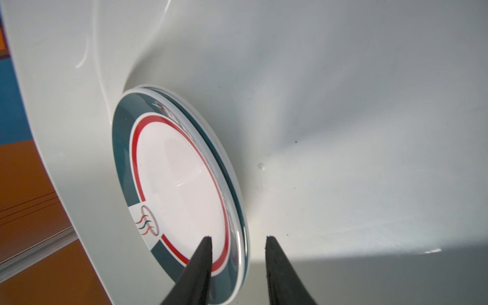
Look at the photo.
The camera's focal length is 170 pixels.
- distance from fingertips to the binned lettered plate @ (175, 172) (millimeters): 100
